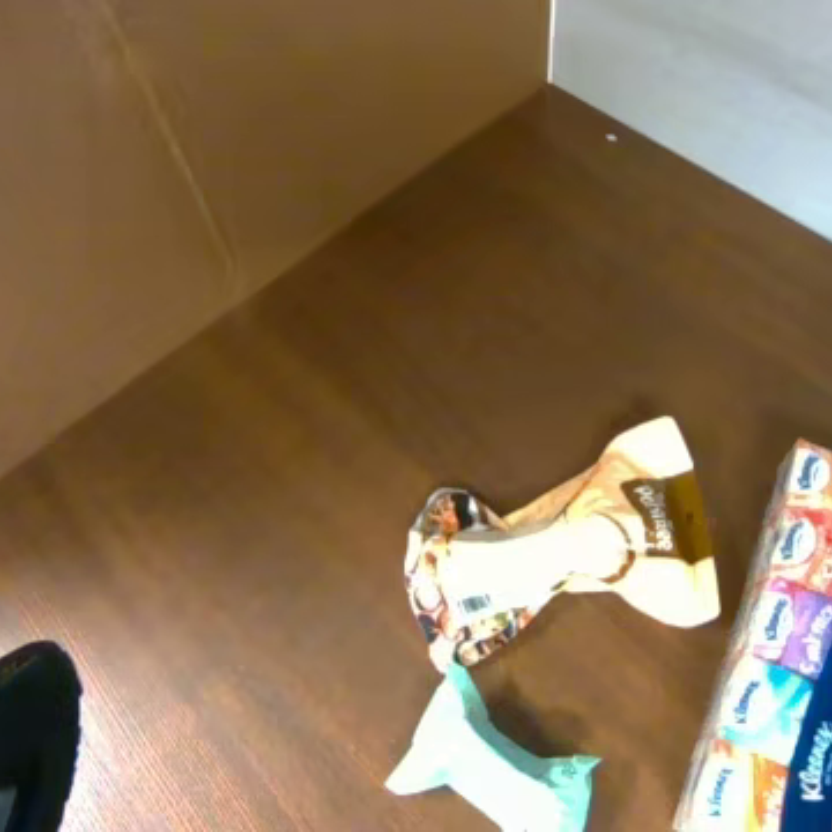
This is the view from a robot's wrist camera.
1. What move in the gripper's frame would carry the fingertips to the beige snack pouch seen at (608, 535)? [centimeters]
right by 7.4, down by 22.8, forward by 35.9
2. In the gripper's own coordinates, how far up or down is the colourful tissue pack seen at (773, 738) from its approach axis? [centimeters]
down by 28.5
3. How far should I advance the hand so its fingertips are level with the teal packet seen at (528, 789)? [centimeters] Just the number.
22.2
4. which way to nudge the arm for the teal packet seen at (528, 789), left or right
right
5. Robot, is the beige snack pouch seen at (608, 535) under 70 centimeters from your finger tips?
yes
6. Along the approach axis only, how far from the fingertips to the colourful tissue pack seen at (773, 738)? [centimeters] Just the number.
23.7
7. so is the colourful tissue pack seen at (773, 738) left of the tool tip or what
no
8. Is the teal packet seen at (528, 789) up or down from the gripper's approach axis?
down
